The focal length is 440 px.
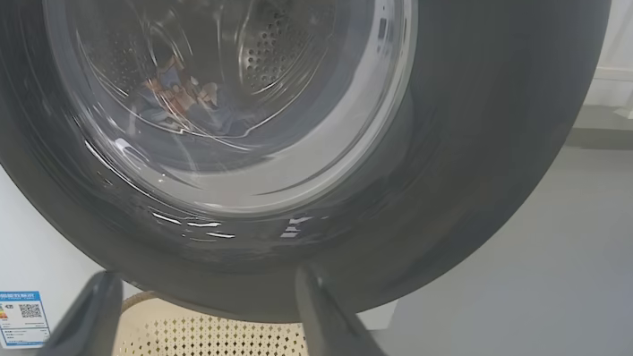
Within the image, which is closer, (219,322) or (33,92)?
(33,92)

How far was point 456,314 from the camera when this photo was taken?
0.793 meters

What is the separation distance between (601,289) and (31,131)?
1.014 metres

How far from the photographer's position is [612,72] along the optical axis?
1631 mm

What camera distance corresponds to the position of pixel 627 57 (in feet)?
5.306

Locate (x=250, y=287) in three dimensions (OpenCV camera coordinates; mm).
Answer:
(-60, 102, 392)

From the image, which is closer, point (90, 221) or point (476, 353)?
point (90, 221)

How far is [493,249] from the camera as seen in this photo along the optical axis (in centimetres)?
97.9

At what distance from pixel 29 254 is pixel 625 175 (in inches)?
62.51

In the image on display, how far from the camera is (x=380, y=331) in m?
0.715

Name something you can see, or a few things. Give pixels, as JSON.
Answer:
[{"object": "clothes", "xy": [187, 91]}]

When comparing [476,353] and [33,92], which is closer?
[33,92]

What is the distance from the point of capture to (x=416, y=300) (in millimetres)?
799

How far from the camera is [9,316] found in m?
0.492

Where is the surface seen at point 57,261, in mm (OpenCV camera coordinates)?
(-311, 102, 472)

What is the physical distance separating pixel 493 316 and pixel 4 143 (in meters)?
0.784

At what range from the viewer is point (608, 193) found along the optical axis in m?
1.337

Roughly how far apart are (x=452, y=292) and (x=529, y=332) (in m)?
0.129
